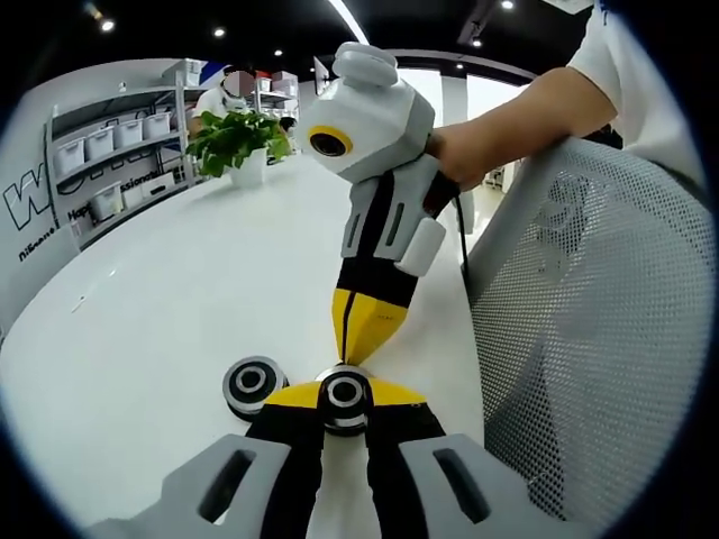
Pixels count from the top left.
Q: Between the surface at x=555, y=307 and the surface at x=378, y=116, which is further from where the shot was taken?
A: the surface at x=555, y=307
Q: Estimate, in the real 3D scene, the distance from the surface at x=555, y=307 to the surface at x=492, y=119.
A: 16.5 cm
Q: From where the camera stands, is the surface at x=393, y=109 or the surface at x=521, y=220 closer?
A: the surface at x=393, y=109
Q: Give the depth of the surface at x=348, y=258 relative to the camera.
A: 16.7 cm
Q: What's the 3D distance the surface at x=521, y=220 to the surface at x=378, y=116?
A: 17.9 cm
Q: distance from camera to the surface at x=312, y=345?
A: 17.4 cm
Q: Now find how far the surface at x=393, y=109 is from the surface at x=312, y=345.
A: 16.8 cm
